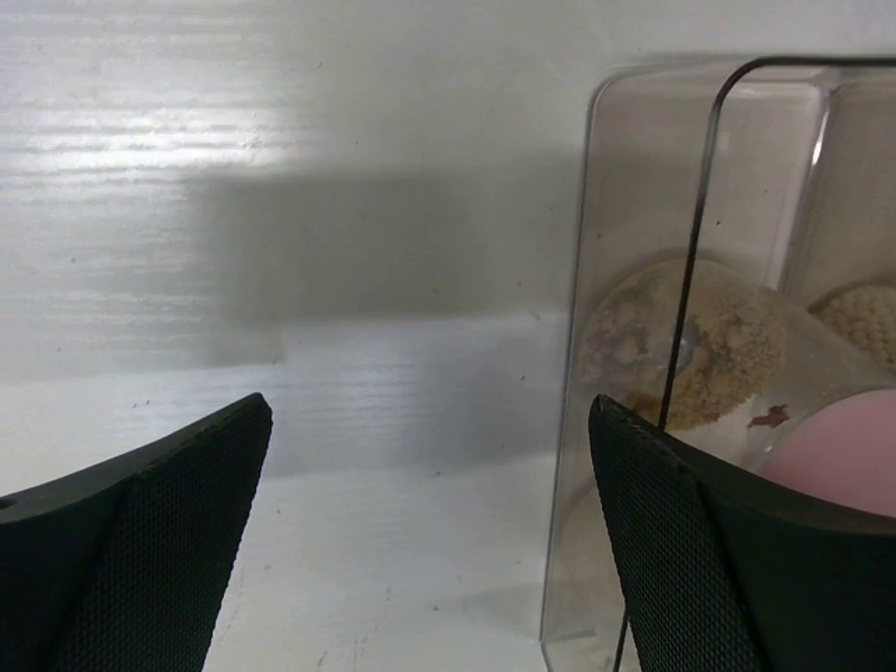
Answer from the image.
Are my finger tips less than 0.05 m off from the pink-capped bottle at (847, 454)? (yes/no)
no
